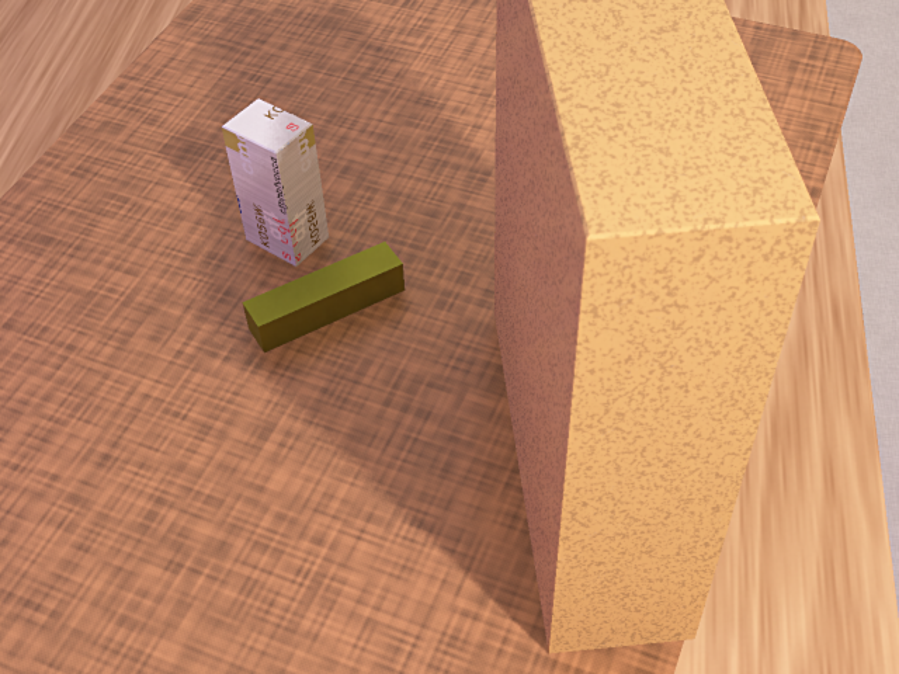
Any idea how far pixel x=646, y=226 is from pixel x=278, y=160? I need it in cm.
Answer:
29 centimeters.
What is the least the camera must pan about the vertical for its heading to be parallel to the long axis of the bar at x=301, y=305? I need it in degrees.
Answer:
61 deg.
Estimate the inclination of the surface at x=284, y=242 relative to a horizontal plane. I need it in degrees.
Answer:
90 deg.
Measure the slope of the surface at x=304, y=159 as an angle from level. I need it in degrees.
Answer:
90 deg.
